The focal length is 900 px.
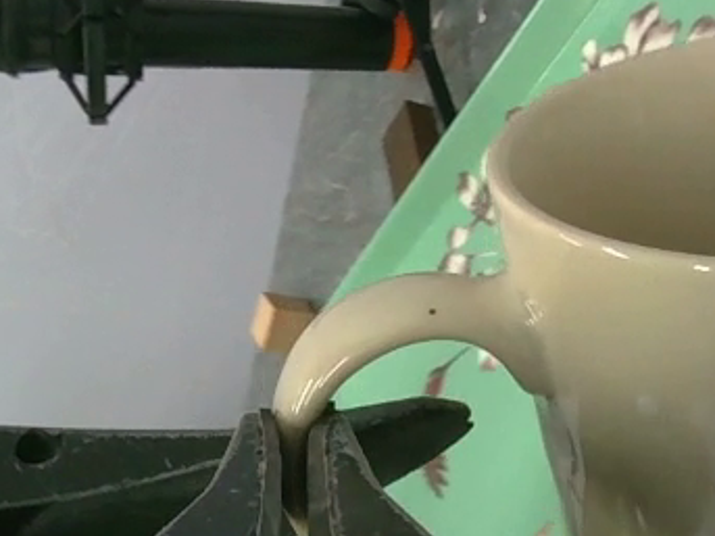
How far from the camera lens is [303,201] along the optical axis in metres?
0.62

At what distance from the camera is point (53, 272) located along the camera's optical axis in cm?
67.4

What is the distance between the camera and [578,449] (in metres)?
0.14

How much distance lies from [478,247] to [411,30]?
125 millimetres

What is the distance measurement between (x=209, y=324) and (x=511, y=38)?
15.35 inches

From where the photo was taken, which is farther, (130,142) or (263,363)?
(130,142)

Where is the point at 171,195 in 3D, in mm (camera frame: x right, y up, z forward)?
(-145, 56, 701)

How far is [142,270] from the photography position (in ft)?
2.30

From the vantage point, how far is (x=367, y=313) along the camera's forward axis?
0.14 metres

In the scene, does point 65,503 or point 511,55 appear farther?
point 511,55

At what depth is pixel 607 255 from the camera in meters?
0.12

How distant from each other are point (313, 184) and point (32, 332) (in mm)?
250

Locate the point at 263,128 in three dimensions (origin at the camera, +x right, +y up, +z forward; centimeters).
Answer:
(-7.5, 11.0, 72.1)

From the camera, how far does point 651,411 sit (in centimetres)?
12.3

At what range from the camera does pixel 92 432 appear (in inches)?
6.74

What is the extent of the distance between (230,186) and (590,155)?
0.56 metres

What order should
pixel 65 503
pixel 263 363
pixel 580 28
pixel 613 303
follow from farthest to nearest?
pixel 263 363 → pixel 580 28 → pixel 65 503 → pixel 613 303

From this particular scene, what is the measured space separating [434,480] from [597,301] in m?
0.29

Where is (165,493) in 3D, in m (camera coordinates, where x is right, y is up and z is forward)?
(-0.035, -0.042, 0.162)

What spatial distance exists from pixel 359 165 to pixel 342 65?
0.219ft

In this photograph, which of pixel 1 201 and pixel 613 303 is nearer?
pixel 613 303

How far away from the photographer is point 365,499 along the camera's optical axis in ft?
0.34

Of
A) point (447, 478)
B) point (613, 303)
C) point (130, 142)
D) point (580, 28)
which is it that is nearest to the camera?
point (613, 303)
